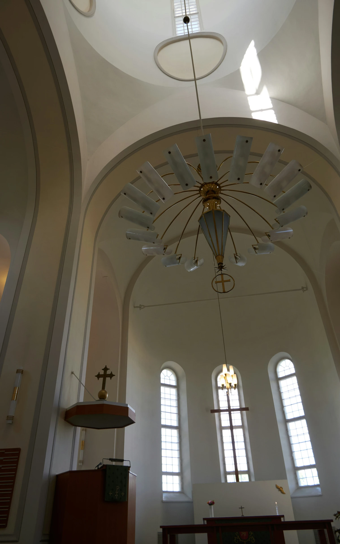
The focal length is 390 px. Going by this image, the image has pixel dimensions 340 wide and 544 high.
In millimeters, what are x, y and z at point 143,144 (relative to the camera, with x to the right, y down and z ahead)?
(-450, -2194, 6777)

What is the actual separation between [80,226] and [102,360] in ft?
12.0

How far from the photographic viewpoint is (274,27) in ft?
21.2

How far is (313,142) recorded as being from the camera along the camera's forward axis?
624 cm

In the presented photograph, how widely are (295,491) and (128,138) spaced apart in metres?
8.26

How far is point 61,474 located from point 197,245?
7.11 metres

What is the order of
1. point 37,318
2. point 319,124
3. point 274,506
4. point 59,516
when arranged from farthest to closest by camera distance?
point 274,506 → point 319,124 → point 37,318 → point 59,516

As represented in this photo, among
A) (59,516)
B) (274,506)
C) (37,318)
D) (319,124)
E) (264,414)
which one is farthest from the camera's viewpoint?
(264,414)

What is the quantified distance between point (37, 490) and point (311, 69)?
683 centimetres

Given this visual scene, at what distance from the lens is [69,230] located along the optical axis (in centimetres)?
591

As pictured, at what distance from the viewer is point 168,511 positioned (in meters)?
8.53

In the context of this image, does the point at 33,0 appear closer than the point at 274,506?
Yes

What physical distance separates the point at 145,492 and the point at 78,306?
4865 millimetres

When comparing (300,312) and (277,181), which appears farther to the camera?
(300,312)

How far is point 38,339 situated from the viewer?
16.5 ft

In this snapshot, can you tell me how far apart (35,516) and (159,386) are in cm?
619

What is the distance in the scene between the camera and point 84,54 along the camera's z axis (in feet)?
20.7

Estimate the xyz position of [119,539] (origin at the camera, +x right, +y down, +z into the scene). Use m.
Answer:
(-0.53, 2.80, 4.12)

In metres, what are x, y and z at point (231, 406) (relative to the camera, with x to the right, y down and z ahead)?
(1.61, 3.52, 10.26)

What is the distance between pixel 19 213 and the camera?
6293 mm

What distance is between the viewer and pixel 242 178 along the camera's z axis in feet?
13.6

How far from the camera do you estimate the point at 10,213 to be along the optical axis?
6.32m

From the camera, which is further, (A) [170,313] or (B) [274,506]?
(A) [170,313]
